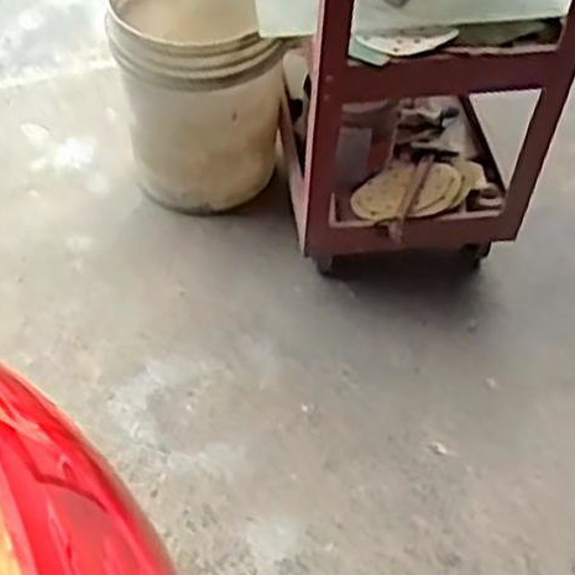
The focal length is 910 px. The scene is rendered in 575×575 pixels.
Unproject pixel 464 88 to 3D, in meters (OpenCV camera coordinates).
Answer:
(0.221, -0.250, 1.210)

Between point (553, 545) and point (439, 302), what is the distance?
0.424 m

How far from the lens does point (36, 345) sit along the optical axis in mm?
1354

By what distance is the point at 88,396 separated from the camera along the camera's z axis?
133.0 cm

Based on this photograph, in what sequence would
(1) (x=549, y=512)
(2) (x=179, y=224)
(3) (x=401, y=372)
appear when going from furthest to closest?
(2) (x=179, y=224) > (3) (x=401, y=372) > (1) (x=549, y=512)

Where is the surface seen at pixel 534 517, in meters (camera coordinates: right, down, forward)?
(0.333, 0.312, 1.250)

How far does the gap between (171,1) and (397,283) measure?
1.883ft

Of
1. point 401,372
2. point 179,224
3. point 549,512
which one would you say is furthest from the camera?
point 179,224

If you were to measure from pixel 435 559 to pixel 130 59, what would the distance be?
839 mm

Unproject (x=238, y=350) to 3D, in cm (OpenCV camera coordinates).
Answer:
(-7.6, 9.7, 140.4)

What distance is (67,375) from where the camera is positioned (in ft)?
4.395

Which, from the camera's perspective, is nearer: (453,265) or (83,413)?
(83,413)

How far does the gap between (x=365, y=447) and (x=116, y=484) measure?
1.005 m

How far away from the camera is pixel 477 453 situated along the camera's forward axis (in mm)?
1302

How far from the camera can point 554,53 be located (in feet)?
3.917

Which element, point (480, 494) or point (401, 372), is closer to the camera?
point (480, 494)

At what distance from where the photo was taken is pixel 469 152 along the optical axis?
1.478m

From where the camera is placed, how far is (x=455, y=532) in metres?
1.232

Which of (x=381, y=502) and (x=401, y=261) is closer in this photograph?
(x=381, y=502)

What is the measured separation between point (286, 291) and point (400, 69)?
17.19 inches

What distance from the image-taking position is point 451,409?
135.8cm

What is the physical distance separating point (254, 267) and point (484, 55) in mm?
500

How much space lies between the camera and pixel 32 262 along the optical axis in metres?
1.469
